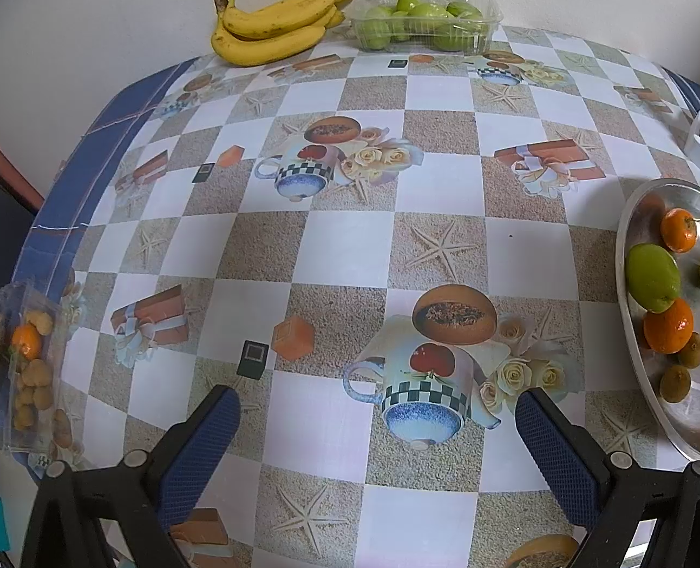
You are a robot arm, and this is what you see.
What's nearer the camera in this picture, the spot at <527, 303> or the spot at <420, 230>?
spot at <527, 303>

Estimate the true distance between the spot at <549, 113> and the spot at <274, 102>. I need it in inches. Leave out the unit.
11.6

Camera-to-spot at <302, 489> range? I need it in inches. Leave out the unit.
6.9

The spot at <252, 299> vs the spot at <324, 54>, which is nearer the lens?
spot at <252, 299>

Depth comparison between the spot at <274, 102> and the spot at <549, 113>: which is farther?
spot at <274, 102>

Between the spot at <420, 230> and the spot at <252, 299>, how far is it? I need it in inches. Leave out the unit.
5.1

